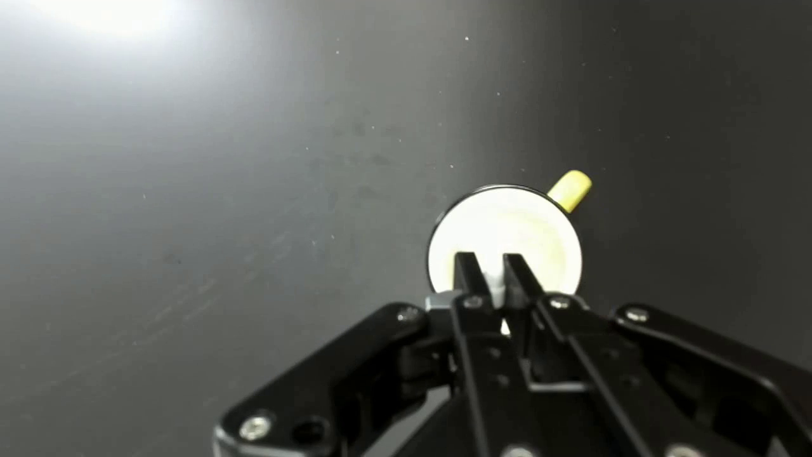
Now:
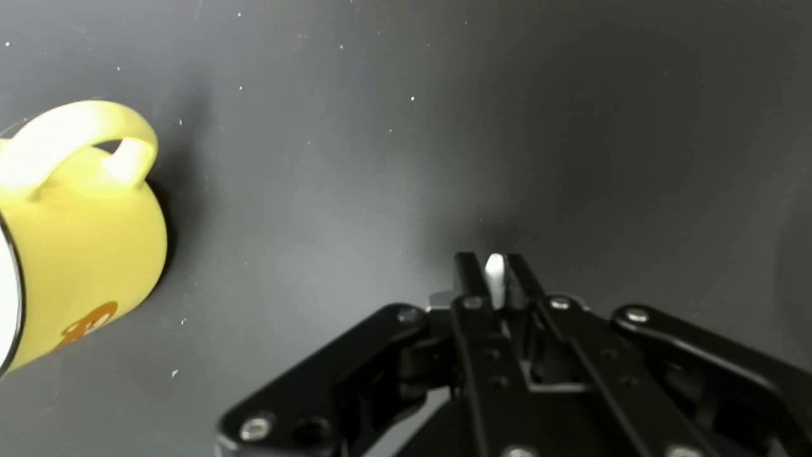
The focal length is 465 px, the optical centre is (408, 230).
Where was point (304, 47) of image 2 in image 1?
[643, 140]
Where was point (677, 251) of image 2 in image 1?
out of view
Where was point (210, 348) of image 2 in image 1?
hidden
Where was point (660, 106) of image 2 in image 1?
out of view
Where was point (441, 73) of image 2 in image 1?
[738, 141]
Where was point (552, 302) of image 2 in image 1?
on the gripper
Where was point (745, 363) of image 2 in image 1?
on the gripper
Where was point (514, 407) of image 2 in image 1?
on the gripper
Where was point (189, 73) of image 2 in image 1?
[569, 165]
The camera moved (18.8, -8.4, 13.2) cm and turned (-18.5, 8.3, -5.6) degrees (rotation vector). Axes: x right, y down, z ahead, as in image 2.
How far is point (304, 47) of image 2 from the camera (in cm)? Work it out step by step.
In image 1: (643, 140)
Lens distortion: small
With the camera's turn undone = (643, 140) rotated by (18.5, -8.3, 5.6) degrees = (600, 2)
Shift in x = 600 - 304 = 296 px
Pixels from centre = 600 - 408 = 192 px
Depth = (focal length × move right - pixels from centre × move ahead) / shift = (465 × 18.8 - 192 × 13.2) / 296 = (8742 - 2534.4) / 296 = 6207.6 / 296 = 21.0 cm
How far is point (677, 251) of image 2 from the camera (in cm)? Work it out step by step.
In image 1: out of view, so can't triangulate
Depth ≈ 20.8 cm
